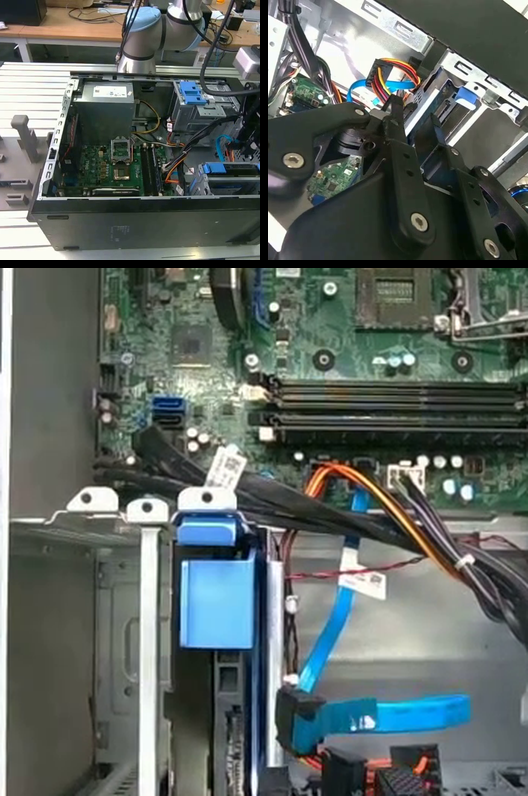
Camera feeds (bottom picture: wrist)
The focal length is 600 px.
For this image, is the disk at x=217, y=605 less than 10cm away from the camera?

no

For this image, is the spot at pixel x=2, y=668 less than 28cm away from the camera?

yes

For this image, is the spot at pixel x=153, y=312 less than 70cm away from the camera?

yes

For this image, is the spot at pixel x=222, y=729 less than 40cm away from the camera?

yes

For this image, is the spot at pixel x=188, y=604 less than 30cm away from the camera?

yes

For this image, is the spot at pixel x=74, y=576 less than 10cm away from the camera?

no

Which sits further from the lens, the spot at pixel x=488, y=605 or the spot at pixel x=506, y=532?

the spot at pixel x=506, y=532

Estimate, in the real 3D scene, the distance from the spot at pixel x=506, y=532 to the spot at pixel x=153, y=312.

22.7cm

